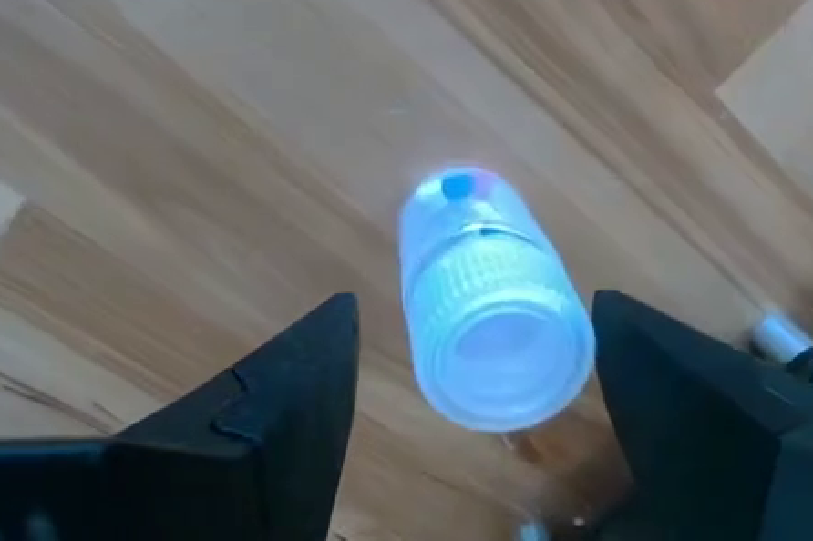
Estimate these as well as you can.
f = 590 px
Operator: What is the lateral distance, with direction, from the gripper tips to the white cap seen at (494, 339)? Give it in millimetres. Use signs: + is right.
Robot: +1
